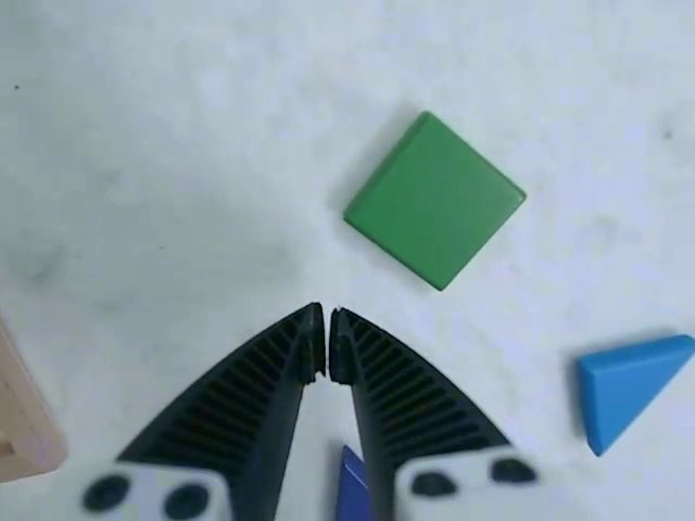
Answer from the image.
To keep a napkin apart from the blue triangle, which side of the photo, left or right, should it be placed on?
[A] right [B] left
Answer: B
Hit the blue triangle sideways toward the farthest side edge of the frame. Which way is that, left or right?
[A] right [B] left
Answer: B
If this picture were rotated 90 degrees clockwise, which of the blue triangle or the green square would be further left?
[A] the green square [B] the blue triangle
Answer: B
